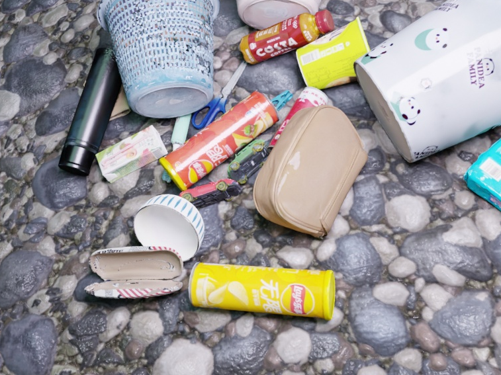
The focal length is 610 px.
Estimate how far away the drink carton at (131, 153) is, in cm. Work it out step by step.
Opposite edges: (100, 169), (161, 138)
Actual span ≈ 12.7 cm
Span in the image = √((161 - 100)² + (169 - 138)²) = 68 px
Depth = focal length × actual span / span in the image = 610 × 12.7 / 68 = 113.9 cm
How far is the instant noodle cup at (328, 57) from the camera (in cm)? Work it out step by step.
Opposite edges: (302, 77), (367, 42)
Actual span ≈ 13.1 cm
Span in the image = √((367 - 302)² + (77 - 42)²) = 74 px
Depth = focal length × actual span / span in the image = 610 × 13.1 / 74 = 108.0 cm
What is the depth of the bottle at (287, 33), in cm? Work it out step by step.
Opposite edges: (241, 53), (332, 18)
Actual span ≈ 18.0 cm
Span in the image = √((332 - 241)² + (53 - 18)²) = 97 px
Depth = focal length × actual span / span in the image = 610 × 18.0 / 97 = 113.2 cm
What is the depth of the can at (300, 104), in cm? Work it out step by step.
Opposite edges: (268, 147), (330, 100)
Actual span ≈ 13.4 cm
Span in the image = √((330 - 268)² + (147 - 100)²) = 78 px
Depth = focal length × actual span / span in the image = 610 × 13.4 / 78 = 104.8 cm
